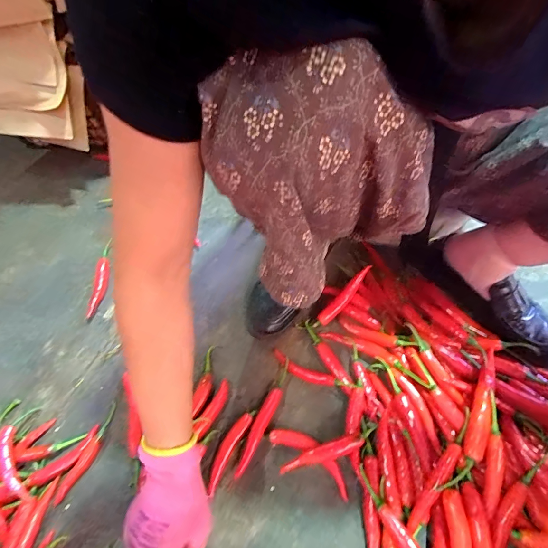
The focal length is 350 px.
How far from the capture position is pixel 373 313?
558 millimetres

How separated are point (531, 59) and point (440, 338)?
1.264ft

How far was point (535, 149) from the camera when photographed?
33.4 cm

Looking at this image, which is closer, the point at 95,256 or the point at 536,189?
the point at 536,189

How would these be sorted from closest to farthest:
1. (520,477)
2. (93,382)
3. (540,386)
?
(520,477) < (540,386) < (93,382)

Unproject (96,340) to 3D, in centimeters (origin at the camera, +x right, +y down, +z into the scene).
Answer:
(-30.1, 11.2, 58.9)

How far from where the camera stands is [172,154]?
0.243m

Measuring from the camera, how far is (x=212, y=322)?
0.588 m

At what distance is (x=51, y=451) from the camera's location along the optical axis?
484mm

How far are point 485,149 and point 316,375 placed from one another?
349 millimetres

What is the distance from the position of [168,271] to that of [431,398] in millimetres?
385

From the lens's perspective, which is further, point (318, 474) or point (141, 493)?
point (318, 474)

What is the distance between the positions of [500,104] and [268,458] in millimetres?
471

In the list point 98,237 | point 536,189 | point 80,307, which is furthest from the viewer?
point 98,237

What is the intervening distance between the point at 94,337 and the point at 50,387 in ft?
0.315

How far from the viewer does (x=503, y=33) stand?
8.42 inches

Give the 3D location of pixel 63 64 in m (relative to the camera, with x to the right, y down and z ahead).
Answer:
(-0.367, -0.365, 0.606)

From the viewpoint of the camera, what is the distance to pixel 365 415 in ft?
1.599

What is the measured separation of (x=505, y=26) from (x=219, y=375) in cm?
50.3

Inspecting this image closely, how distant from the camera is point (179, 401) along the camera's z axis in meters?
0.356

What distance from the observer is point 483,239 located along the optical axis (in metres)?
0.484

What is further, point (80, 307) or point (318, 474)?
point (80, 307)

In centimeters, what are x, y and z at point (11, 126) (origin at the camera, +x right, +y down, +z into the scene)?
(-46.7, -26.2, 61.7)
